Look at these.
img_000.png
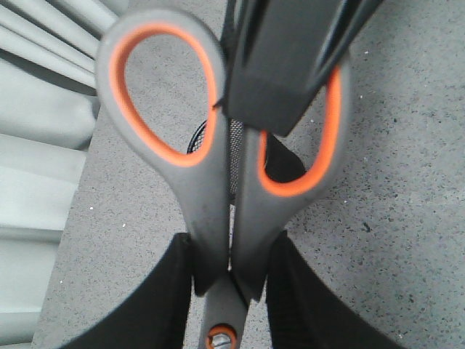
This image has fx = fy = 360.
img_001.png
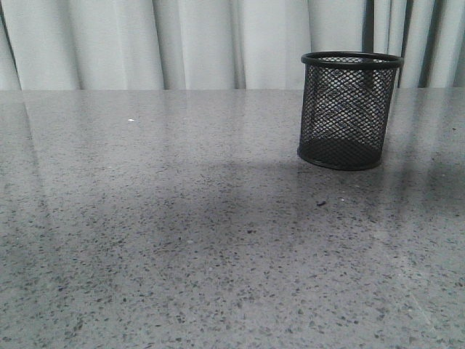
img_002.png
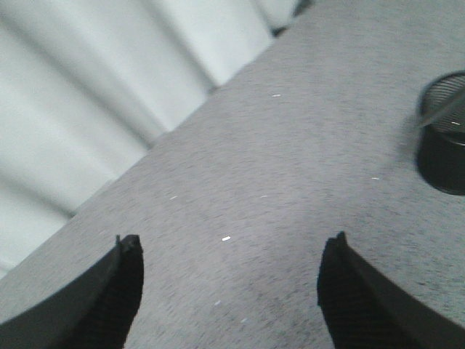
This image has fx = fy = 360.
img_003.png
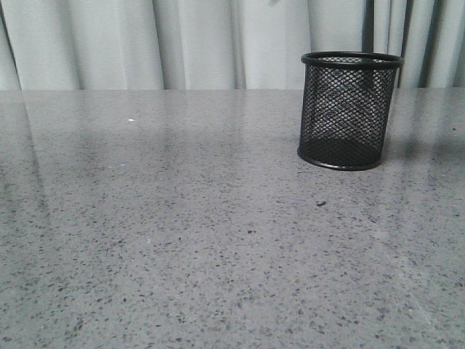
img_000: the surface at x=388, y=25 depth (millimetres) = 384
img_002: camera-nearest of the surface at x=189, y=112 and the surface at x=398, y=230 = surface at x=398, y=230
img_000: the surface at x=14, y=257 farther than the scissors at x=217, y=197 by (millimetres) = 377
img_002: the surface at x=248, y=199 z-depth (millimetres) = 458
